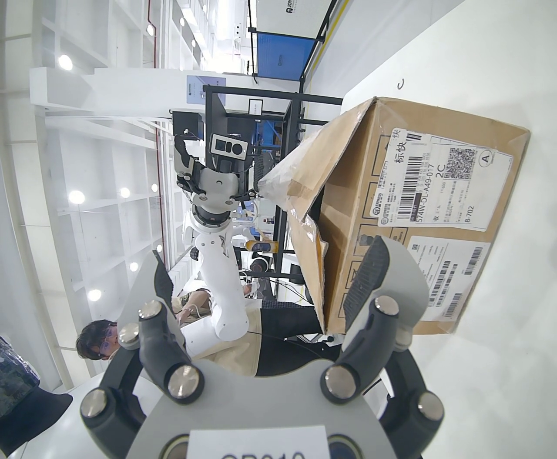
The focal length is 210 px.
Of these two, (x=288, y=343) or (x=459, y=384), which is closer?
(x=459, y=384)

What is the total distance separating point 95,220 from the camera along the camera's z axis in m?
4.305

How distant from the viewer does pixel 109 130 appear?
4.256 metres

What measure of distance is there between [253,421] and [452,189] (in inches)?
9.15

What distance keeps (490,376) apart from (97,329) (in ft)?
4.951

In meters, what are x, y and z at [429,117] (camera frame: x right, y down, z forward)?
(0.127, -0.087, 0.167)

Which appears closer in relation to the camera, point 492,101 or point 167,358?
point 167,358

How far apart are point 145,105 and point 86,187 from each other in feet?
7.080

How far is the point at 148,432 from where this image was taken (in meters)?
0.046

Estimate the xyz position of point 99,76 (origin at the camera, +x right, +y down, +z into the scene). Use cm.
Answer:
(-305.0, -253.6, 337.1)

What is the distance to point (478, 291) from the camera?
0.721ft

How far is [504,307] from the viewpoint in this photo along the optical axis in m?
0.192

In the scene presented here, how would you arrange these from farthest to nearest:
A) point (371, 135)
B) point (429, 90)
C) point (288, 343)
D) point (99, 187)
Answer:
point (99, 187) → point (288, 343) → point (429, 90) → point (371, 135)

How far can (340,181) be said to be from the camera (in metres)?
0.224

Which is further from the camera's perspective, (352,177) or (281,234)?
(281,234)

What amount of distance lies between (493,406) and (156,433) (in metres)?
0.311

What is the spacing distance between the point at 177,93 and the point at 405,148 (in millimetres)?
4332

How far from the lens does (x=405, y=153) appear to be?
176 mm

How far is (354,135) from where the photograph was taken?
19.1cm

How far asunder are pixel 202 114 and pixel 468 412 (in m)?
4.368

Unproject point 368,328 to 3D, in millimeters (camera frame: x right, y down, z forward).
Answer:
(29, 34, 66)

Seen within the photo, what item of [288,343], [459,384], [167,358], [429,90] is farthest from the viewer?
[288,343]

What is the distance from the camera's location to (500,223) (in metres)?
0.203
